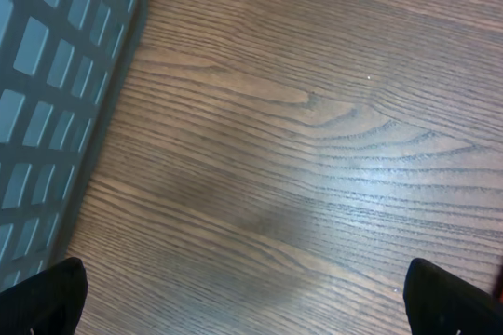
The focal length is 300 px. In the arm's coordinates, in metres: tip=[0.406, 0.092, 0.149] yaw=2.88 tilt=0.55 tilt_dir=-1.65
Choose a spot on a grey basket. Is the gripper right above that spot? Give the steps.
Grey basket: pixel (37, 54)
Spot straight below the gripper: (259, 224)
Error right in the picture ≈ -0.104 m
Error up in the picture ≈ 0.092 m
Picture right, in the arm's axes = (cos(yaw), sin(yaw)) = (cos(2.88), sin(2.88)) = (-0.966, 0.259)
Picture up, in the arm's axes = (-sin(yaw), cos(yaw)) = (-0.259, -0.966)
Move = error right · picture right + error up · picture up = -0.104 · (-0.966, 0.259) + 0.092 · (-0.259, -0.966) = (0.077, -0.116) m
Goal = tip + move = (0.406, 0.092) + (0.077, -0.116) = (0.483, -0.024) m
Length of the move = √(0.077² + (-0.116)²) = 0.139 m
Lined up (within 0.02 m)? 0.139 ≥ 0.02, so no
